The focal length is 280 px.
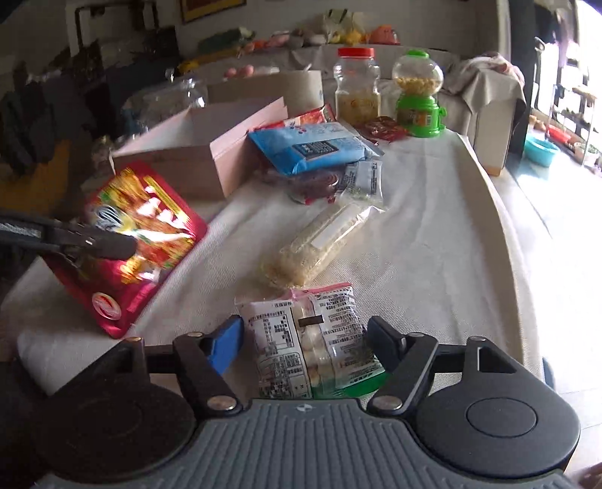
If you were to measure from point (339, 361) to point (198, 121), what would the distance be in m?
0.49

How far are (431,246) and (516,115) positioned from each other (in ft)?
5.26

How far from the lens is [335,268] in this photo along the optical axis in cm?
20.5

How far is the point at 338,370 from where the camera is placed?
0.12m

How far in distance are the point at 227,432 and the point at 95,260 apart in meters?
0.18

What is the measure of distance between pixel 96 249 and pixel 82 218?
41mm

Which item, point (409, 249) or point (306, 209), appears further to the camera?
point (306, 209)

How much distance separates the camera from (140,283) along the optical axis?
188 mm

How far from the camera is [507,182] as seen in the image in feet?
4.36

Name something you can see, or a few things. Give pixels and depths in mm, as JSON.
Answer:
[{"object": "red bag", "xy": [147, 226], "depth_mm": 201}, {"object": "green candy dispenser", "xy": [418, 94], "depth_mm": 378}, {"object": "box", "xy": [211, 151], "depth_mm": 264}, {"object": "red-lidded jar", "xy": [356, 87], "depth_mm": 410}, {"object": "blue bag", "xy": [312, 147], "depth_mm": 300}]

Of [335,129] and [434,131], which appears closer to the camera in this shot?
[335,129]

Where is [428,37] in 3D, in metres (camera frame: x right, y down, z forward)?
(0.942, -1.652, 1.503)

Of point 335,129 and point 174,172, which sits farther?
point 335,129

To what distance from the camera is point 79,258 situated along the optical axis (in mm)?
153

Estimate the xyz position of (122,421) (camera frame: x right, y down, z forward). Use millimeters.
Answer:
(-39, 35, 42)

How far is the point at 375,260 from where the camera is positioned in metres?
0.21

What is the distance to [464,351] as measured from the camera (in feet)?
0.26

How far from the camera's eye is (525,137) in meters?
1.51
